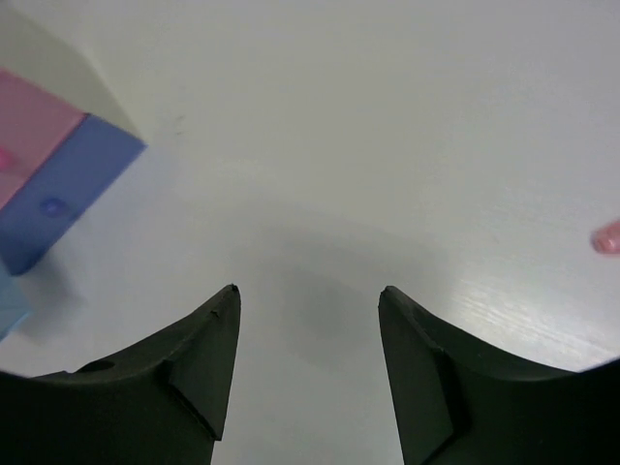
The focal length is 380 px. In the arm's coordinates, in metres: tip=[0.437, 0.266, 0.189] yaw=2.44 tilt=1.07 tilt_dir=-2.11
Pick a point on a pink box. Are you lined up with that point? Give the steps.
Pink box: pixel (37, 120)
Where the gripper would land if lowered straight down: (378, 301)
Offset right in the picture ≈ -0.269 m
Offset up in the picture ≈ 0.155 m
Picture right, in the arm's axes = (cos(yaw), sin(yaw)) = (cos(2.44), sin(2.44)) = (-0.764, 0.645)
Picture up, in the arm's axes = (-sin(yaw), cos(yaw)) = (-0.645, -0.764)
Move = offset right × picture right + offset up × picture up = -0.269 × (-0.764, 0.645) + 0.155 × (-0.645, -0.764) = (0.106, -0.292) m
New position = tip + move = (0.437, 0.266) + (0.106, -0.292) = (0.543, -0.026) m
Length of the move = √(0.106² + (-0.292)²) = 0.311 m
Lined up (within 0.02 m)? 0.311 ≥ 0.02, so no
